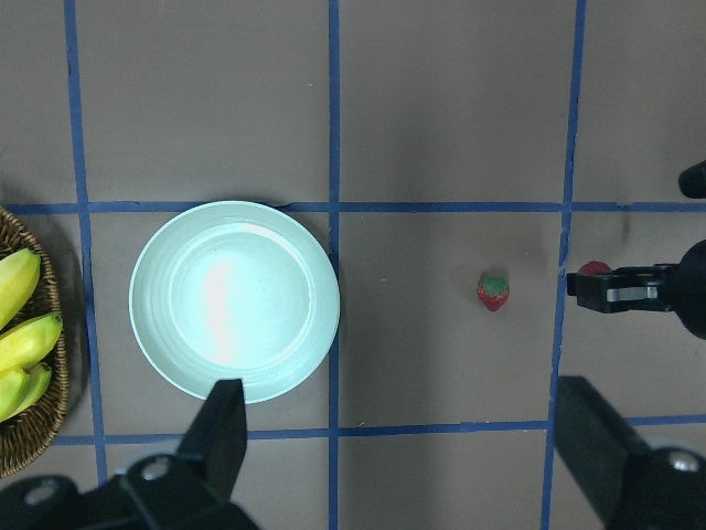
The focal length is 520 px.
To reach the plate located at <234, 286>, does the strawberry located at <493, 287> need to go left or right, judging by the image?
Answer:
Left.
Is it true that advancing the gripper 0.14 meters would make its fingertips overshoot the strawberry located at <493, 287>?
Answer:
No.
